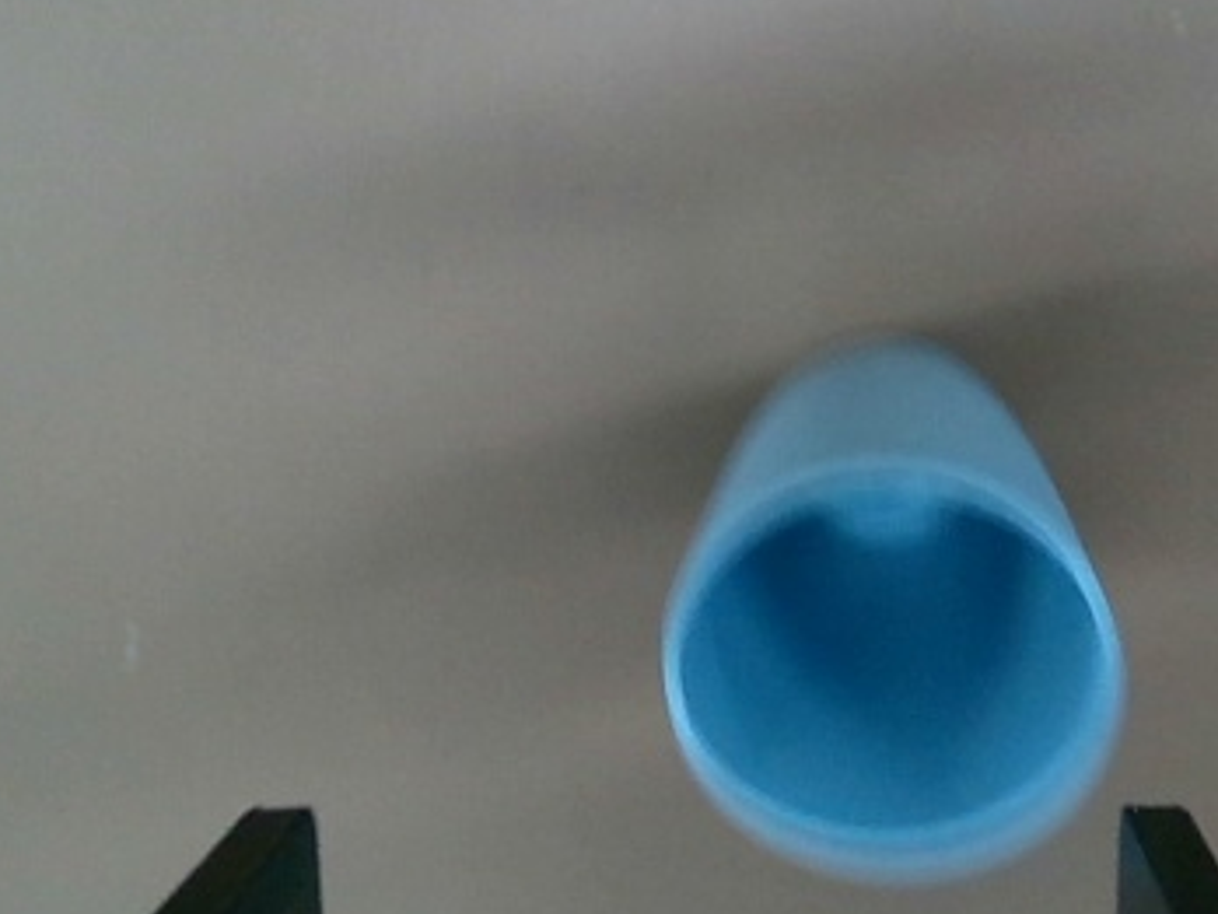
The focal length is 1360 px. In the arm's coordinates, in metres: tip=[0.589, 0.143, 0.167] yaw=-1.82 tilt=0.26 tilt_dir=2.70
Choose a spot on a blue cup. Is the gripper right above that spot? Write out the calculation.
Blue cup: at (894, 660)
Spot straight below the gripper: (777, 493)
Gap right in the picture ~ 0.023 m
Gap up in the picture ~ -0.060 m
Picture right, in the arm's axes = (cos(yaw), sin(yaw)) = (cos(-1.82), sin(-1.82)) = (-0.247, -0.969)
Picture up, in the arm's axes = (-sin(yaw), cos(yaw)) = (0.969, -0.247)
Move = gap right * picture right + gap up * picture up = 0.023 * (-0.247, -0.969) + (-0.060) * (0.969, -0.247) = (-0.064, -0.007) m
Goal = tip + move = (0.589, 0.143) + (-0.064, -0.007) = (0.525, 0.136) m
Length of the move = sqrt((-0.064)**2 + (-0.007)**2) = 0.064 m
Lined up (within 0.02 m)? 0.064 >= 0.02, so no
